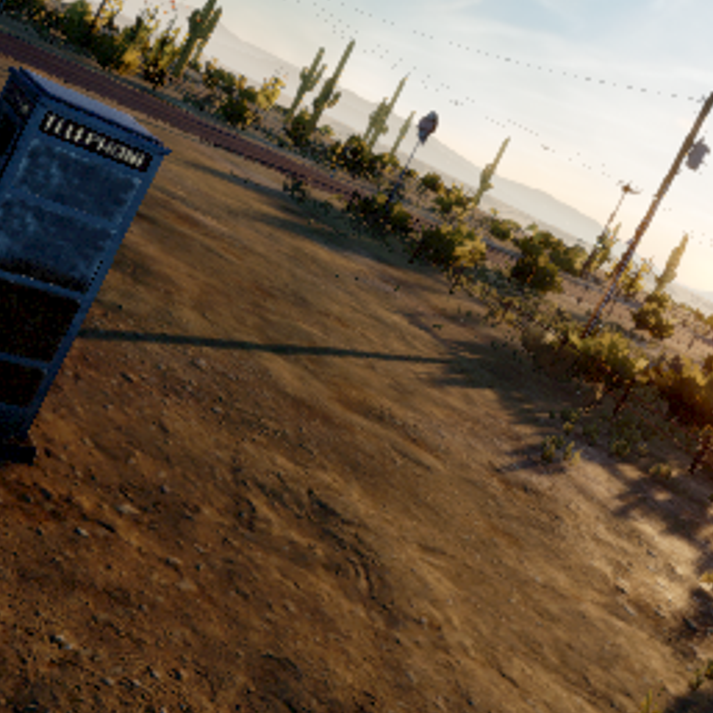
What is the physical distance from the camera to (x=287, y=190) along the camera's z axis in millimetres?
29563

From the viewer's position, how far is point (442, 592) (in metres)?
8.66

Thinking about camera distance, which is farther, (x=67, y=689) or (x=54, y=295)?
(x=54, y=295)

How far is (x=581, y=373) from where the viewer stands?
22155mm

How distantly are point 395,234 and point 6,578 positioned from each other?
27.0 m

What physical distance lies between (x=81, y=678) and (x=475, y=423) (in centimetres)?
997

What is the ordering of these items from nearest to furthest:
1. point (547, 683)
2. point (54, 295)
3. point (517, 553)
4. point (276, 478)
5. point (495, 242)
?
point (54, 295), point (547, 683), point (276, 478), point (517, 553), point (495, 242)

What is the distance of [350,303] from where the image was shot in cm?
1862

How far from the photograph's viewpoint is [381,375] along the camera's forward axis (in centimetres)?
1464

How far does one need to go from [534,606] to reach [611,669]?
966 millimetres

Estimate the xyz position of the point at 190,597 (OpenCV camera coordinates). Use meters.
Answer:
(-1.13, 1.66, 6.70)

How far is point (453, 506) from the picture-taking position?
10.9 metres

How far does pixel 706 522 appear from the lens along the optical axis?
1581 cm

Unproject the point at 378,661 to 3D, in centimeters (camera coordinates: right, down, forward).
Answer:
(21, 225, 706)

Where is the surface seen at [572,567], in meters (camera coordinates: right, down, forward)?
(2.64, 2.46, 10.84)

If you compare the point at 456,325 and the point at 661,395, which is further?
the point at 661,395

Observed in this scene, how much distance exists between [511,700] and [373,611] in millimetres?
1309

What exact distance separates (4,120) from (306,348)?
24.7 feet

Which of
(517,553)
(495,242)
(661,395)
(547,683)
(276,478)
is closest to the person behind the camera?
(547,683)

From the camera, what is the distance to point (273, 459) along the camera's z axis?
9652 mm

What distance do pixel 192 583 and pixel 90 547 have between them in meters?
0.77

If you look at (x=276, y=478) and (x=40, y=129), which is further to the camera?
(x=276, y=478)

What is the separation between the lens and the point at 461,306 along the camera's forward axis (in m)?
25.6
